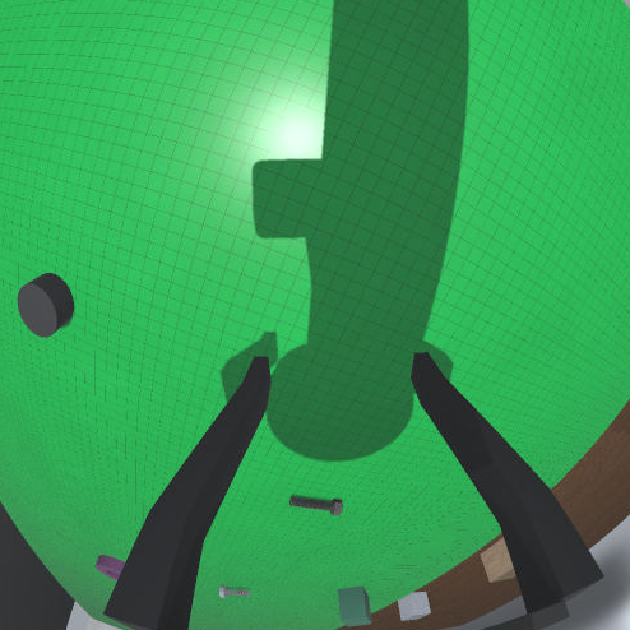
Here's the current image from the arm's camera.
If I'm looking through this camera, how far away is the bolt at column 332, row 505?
about 0.241 meters

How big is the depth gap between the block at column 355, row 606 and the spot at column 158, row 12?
about 0.225 meters

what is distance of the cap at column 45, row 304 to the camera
about 0.146 meters

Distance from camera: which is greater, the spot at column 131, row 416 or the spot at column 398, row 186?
the spot at column 131, row 416

